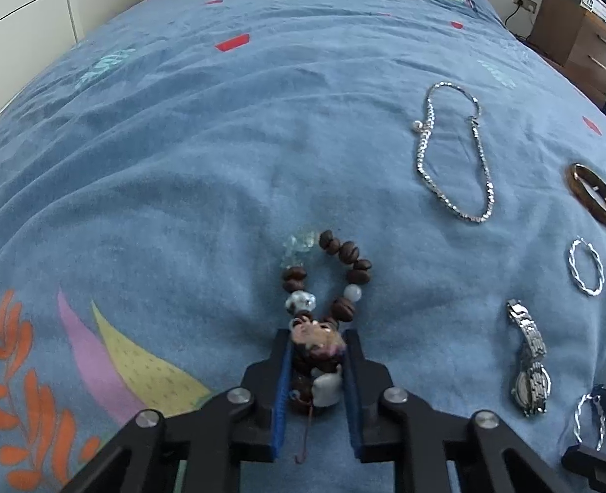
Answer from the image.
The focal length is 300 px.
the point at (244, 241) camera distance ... 13.3 centimeters
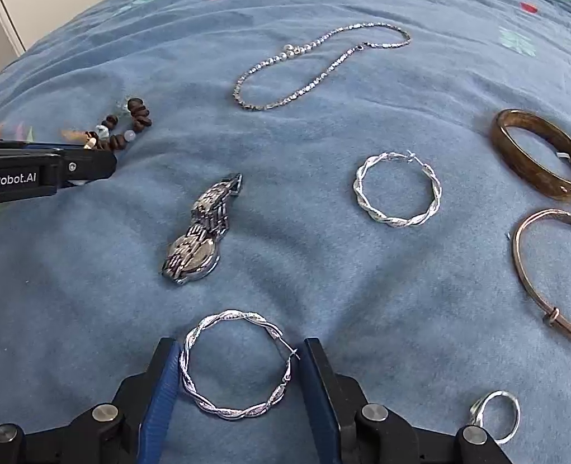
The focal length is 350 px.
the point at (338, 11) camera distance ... 28.2 centimeters
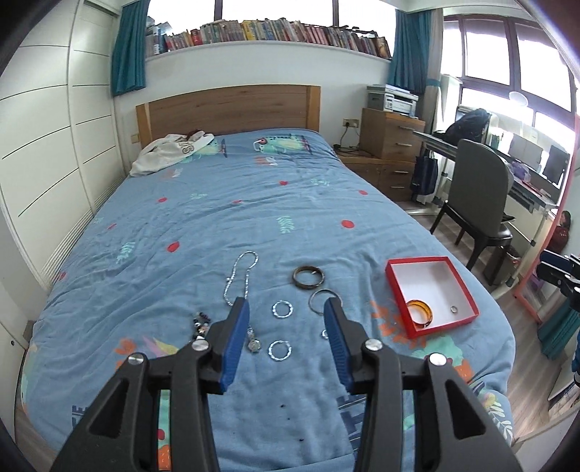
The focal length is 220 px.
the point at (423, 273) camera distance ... 52.0 centimeters
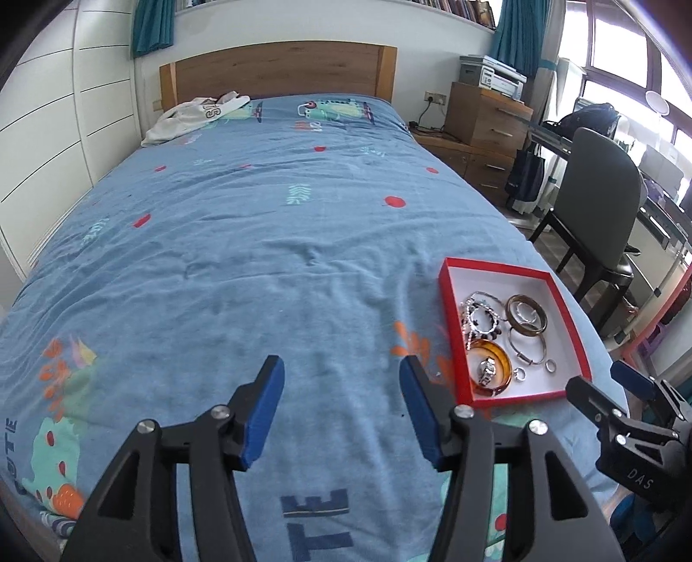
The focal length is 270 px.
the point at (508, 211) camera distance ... 167.8 centimeters
